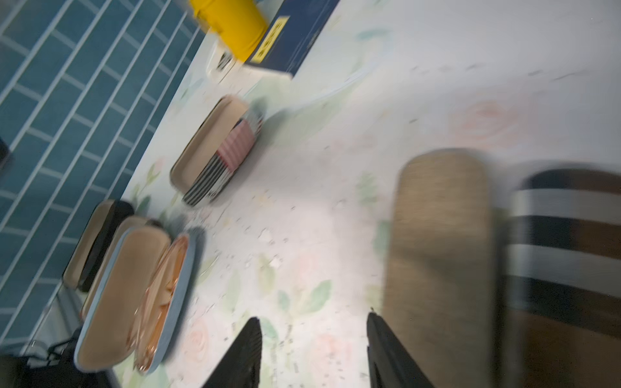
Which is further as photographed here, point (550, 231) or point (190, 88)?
point (190, 88)

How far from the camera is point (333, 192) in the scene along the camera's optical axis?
0.239 metres

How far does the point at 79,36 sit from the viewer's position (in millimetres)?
472

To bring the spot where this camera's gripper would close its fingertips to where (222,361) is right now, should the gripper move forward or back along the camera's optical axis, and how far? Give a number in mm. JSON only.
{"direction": "back", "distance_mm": 24}

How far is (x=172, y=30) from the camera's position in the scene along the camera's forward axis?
58.9cm

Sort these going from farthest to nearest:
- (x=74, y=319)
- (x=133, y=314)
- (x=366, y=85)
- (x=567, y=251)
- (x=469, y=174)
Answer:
(x=74, y=319), (x=133, y=314), (x=366, y=85), (x=469, y=174), (x=567, y=251)

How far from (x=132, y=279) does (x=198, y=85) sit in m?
0.423

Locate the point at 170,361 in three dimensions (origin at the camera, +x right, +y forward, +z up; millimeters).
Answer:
(-175, 272, -189)

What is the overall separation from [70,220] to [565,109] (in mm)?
846

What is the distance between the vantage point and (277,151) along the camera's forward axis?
1.001 ft

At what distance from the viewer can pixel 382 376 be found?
0.249 ft

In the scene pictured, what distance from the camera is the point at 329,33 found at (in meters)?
0.335

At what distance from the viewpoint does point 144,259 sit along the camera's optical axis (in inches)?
11.76

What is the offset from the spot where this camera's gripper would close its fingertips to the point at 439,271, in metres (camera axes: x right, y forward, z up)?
(0.081, 0.043, 0.008)

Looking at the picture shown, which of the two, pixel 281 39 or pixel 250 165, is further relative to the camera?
pixel 281 39

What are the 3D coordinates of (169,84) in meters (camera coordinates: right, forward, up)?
(-0.395, 0.610, 0.298)

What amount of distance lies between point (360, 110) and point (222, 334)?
289 millimetres

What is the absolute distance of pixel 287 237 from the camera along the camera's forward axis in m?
0.249

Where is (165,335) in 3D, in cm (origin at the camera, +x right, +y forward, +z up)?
(-17.7, 26.5, -15.5)

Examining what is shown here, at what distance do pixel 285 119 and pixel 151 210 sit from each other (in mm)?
325

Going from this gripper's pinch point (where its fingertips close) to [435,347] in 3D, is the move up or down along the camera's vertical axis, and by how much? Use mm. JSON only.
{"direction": "down", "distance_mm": 29}

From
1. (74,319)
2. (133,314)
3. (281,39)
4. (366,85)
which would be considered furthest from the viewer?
(74,319)

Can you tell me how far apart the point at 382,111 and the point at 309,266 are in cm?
17.7

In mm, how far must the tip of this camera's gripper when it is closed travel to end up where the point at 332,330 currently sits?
114

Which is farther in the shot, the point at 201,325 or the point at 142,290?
the point at 142,290

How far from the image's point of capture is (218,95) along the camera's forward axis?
0.453 m

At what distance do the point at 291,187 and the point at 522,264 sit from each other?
21.1cm
